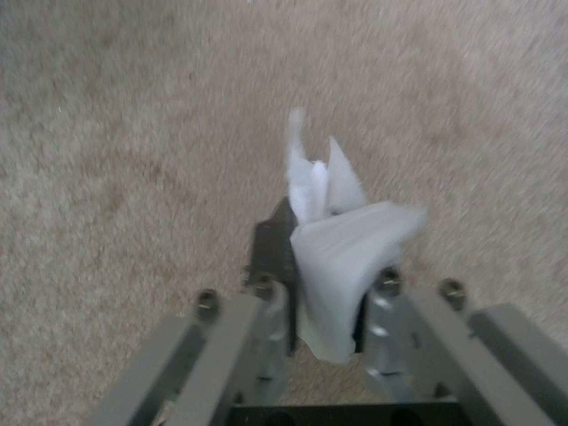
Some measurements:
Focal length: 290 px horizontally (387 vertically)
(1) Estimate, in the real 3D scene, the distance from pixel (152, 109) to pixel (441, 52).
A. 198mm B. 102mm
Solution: A
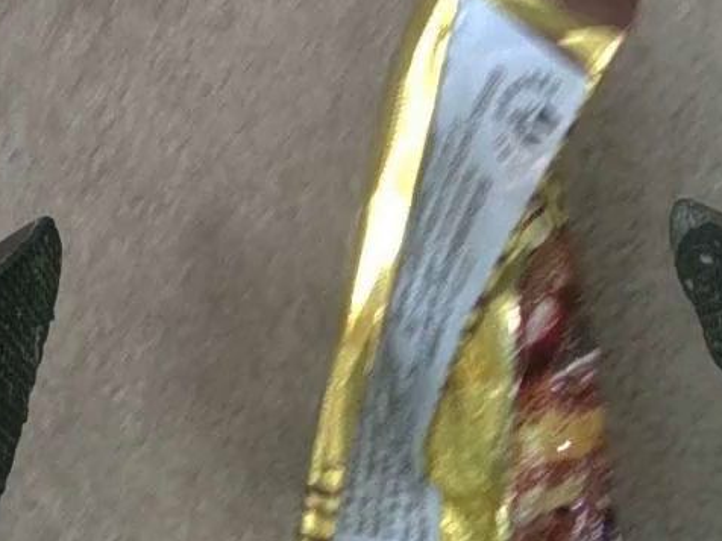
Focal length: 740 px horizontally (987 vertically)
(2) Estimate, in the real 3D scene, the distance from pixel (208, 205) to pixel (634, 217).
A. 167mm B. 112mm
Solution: B
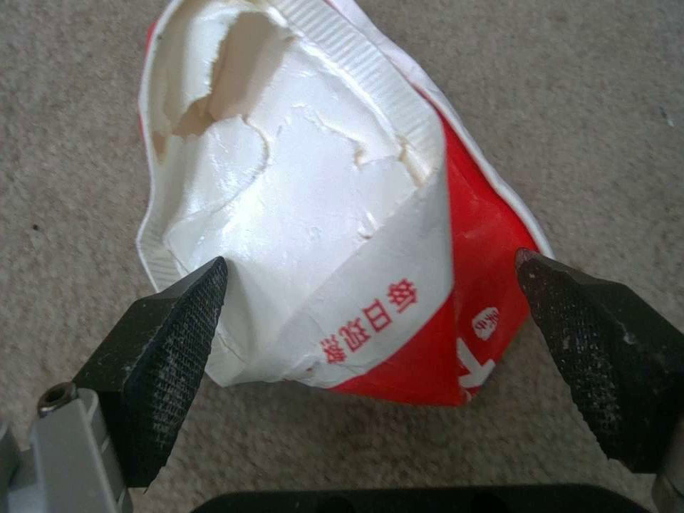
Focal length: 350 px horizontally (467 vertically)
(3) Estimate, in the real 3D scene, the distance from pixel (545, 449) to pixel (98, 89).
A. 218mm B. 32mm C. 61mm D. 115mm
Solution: A
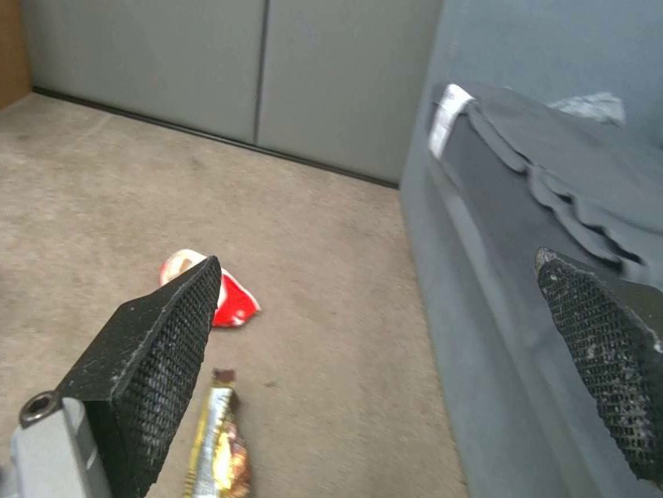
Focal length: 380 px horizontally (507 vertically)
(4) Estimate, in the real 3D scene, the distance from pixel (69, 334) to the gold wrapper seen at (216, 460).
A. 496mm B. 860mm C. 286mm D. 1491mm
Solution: C
